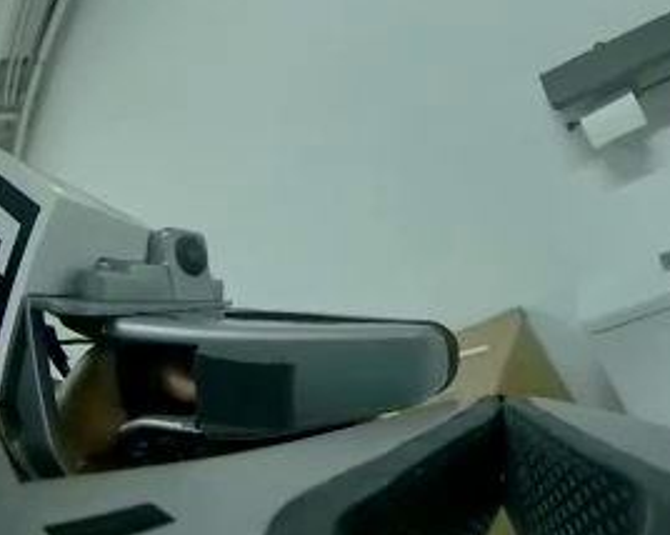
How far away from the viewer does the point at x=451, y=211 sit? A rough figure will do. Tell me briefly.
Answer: 30 in from the camera.
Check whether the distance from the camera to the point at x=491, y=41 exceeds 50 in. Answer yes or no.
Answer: No.
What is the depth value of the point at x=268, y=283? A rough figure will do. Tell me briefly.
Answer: Roughly 45 in from the viewpoint.
